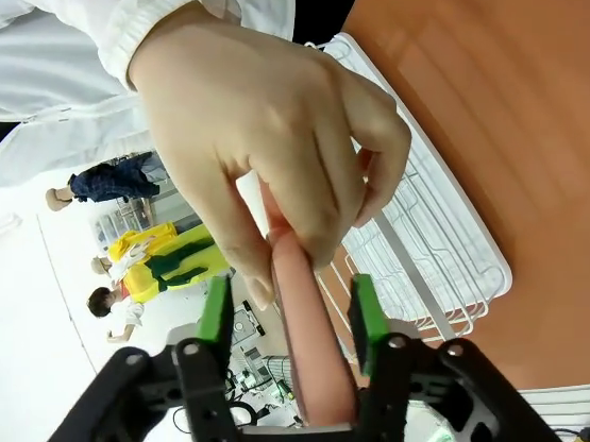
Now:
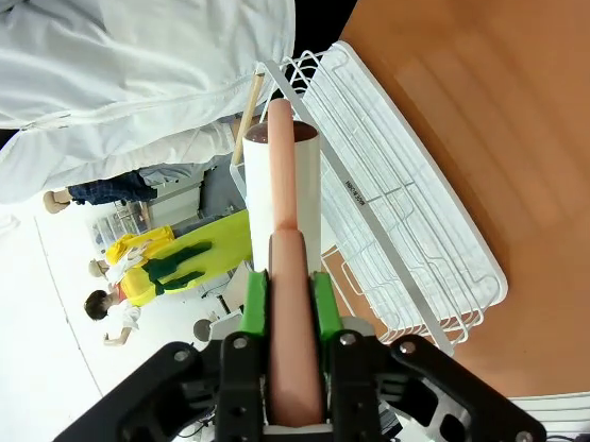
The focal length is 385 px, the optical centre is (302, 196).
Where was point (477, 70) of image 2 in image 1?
[480, 60]
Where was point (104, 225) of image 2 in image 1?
[107, 222]
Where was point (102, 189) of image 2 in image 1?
[104, 186]
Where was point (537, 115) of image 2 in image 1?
[540, 104]
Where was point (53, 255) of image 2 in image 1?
[56, 253]
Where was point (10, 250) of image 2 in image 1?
[12, 248]
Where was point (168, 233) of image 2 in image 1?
[171, 229]
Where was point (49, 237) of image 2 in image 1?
[51, 235]
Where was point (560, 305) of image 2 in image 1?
[565, 296]
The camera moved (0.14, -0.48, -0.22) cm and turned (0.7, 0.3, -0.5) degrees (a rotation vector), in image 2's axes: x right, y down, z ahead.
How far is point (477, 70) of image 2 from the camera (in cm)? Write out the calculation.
In image 1: (480, 60)
Lens distortion: too large to triangulate
Depth by eye ~ 36.5 cm
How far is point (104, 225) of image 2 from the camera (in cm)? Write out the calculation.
In image 1: (107, 222)
Lens distortion: too large to triangulate
Depth by eye ~ 421.9 cm
